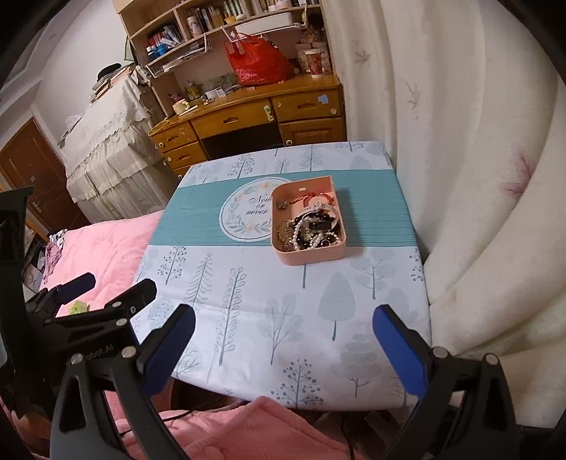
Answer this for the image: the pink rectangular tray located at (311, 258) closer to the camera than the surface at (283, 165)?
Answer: yes
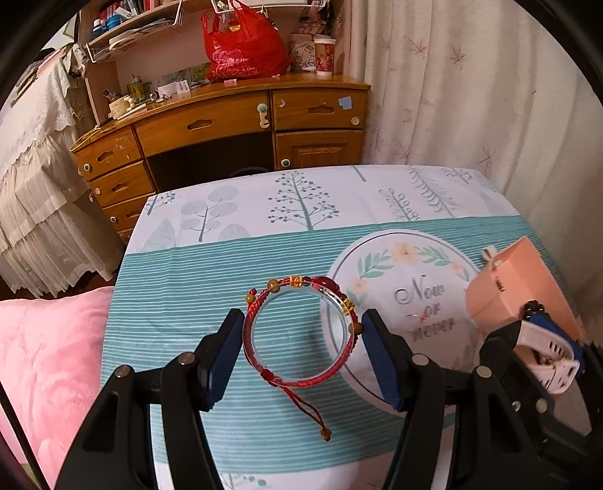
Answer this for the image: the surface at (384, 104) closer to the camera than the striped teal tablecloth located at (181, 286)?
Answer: no
